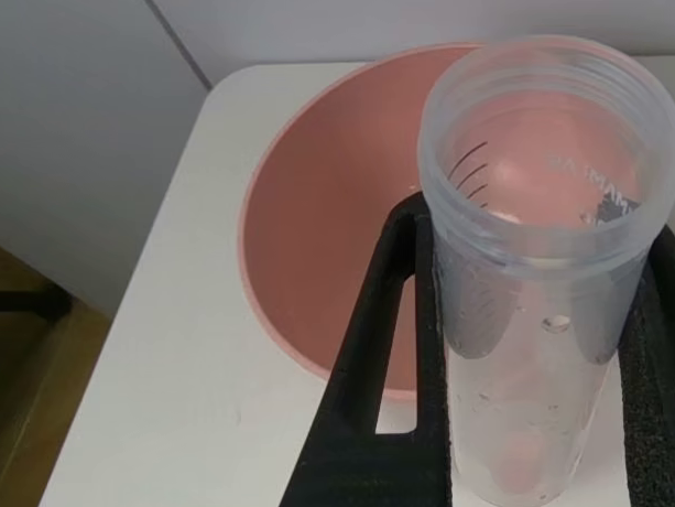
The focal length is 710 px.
the point at 245,21 range from camera	15.6 in.
estimated 3D distance, the pink bowl located at 316,213 to the point at 149,422	5.0 in.
straight-line distance the point at 141,43 to the point at 377,114	7.7 in.
the point at 149,422 z-depth	13.6 in.
distant one of the pink bowl located at 316,213, the point at 49,340	The point at 49,340.
the point at 141,314 distance from viewpoint	14.8 in.
the point at 377,114 camera distance	11.9 in.
the point at 141,43 z distance from camera	17.1 in.
